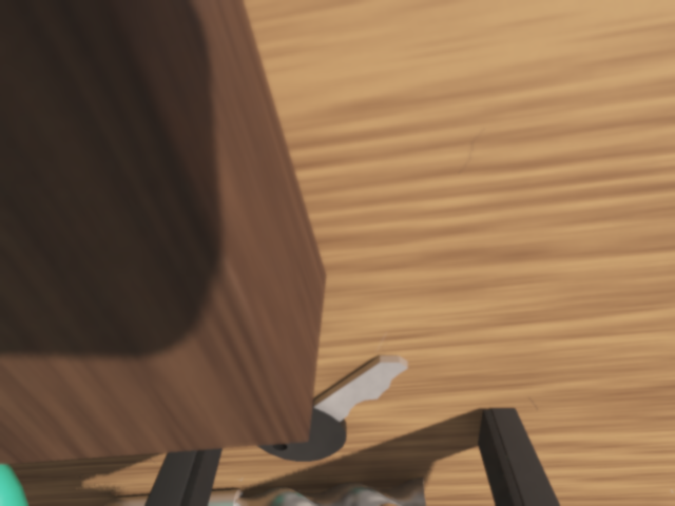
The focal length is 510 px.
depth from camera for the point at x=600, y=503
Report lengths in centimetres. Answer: 15.1 centimetres
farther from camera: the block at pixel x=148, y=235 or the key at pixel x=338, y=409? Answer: The key
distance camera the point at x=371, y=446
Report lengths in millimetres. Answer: 139 millimetres
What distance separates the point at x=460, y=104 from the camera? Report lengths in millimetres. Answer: 79 millimetres
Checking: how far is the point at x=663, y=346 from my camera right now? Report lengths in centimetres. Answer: 10.9 centimetres
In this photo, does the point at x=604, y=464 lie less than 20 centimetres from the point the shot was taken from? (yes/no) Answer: Yes
